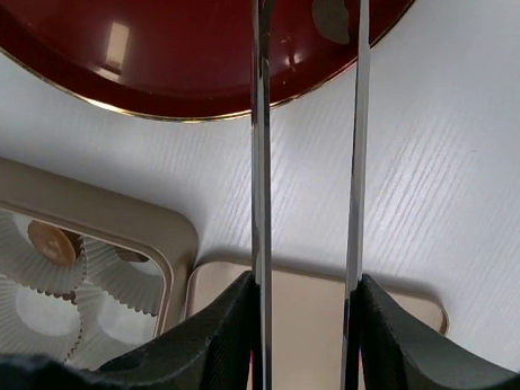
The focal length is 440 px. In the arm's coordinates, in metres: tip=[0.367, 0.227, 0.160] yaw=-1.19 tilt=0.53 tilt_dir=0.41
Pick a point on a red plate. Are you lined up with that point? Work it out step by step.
Red plate: at (143, 42)
Spot straight below the gripper: (315, 178)
Error right in the image ≈ -0.098 m
Error up in the image ≈ 0.081 m
Image right, in the arm's axes = (cos(yaw), sin(yaw)) = (cos(-1.19), sin(-1.19)) = (0.372, -0.928)
Image up, in the arm's axes = (-sin(yaw), cos(yaw)) = (0.928, 0.372)
Move = error right * image right + error up * image up = -0.098 * (0.372, -0.928) + 0.081 * (0.928, 0.372) = (0.039, 0.121) m
Goal = tip + move = (0.367, 0.227) + (0.039, 0.121) = (0.406, 0.348) m
Length of the move = sqrt(0.039^2 + 0.121^2) = 0.127 m
Lined up (within 0.02 m)? 0.127 >= 0.02, so no
